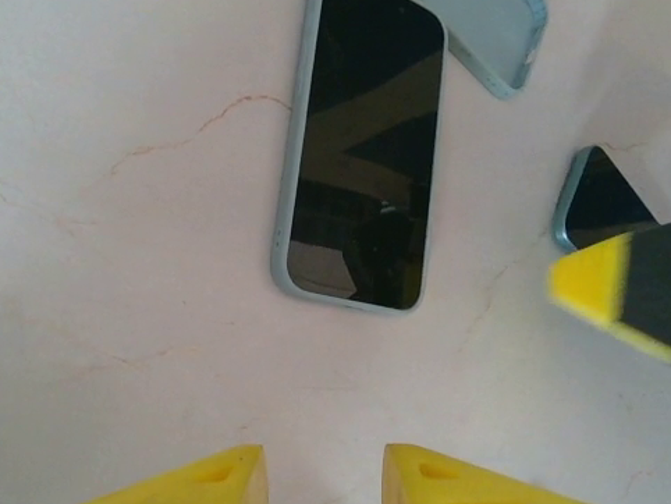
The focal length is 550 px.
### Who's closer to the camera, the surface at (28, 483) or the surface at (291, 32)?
The surface at (28, 483)

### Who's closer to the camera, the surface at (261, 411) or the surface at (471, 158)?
The surface at (261, 411)

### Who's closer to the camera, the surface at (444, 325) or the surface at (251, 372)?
The surface at (251, 372)

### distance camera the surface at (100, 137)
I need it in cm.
~18.7 centimeters

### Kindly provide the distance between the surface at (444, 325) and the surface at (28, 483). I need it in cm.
~18.4 centimeters

